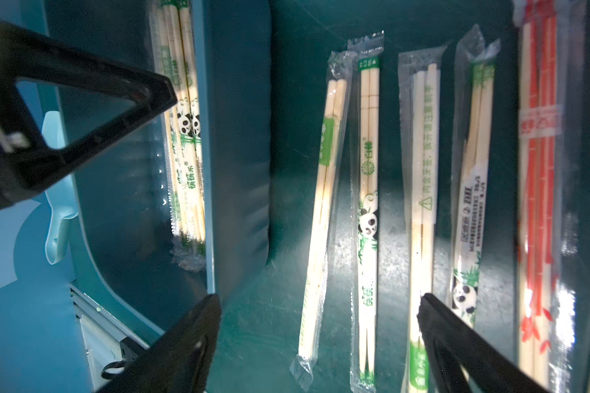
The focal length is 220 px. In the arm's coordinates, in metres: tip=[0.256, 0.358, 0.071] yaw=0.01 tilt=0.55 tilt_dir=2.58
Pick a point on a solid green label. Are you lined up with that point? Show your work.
Solid green label: at (328, 121)
Spot straight below the gripper: (356, 256)
Offset right in the image ~ -0.018 m
Offset up in the image ~ 0.080 m
Image right, in the arm's axes = (cos(yaw), sin(yaw)) = (cos(0.01), sin(0.01)) = (1.000, 0.010)
Image up, in the arm's axes = (-sin(yaw), cos(yaw)) = (-0.010, 1.000)
Move = offset right * image right + offset up * image up = -0.018 * (1.000, 0.010) + 0.080 * (-0.010, 1.000) = (-0.019, 0.080) m
Target = tip + move = (0.256, 0.358) + (-0.019, 0.080) = (0.237, 0.438) m
Length of the move = sqrt((-0.019)**2 + 0.080**2) = 0.082 m
Lined up (within 0.02 m)? 0.082 >= 0.02, so no
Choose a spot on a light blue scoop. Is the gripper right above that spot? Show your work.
Light blue scoop: at (62, 212)
Spot straight below the gripper: (356, 256)
Offset right in the image ~ -0.436 m
Offset up in the image ~ -0.026 m, after correcting for the viewing angle (in raw pixels, the point is above the landing spot)
Image right, in the arm's axes = (cos(yaw), sin(yaw)) = (cos(0.01), sin(0.01)) = (1.000, 0.010)
Image up, in the arm's axes = (-sin(yaw), cos(yaw)) = (-0.010, 1.000)
Move = offset right * image right + offset up * image up = -0.436 * (1.000, 0.010) + (-0.026) * (-0.010, 1.000) = (-0.436, -0.030) m
Target = tip + move = (0.256, 0.358) + (-0.436, -0.030) = (-0.180, 0.328) m
Length of the move = sqrt((-0.436)**2 + (-0.030)**2) = 0.437 m
Lined up (within 0.02 m)? 0.437 >= 0.02, so no
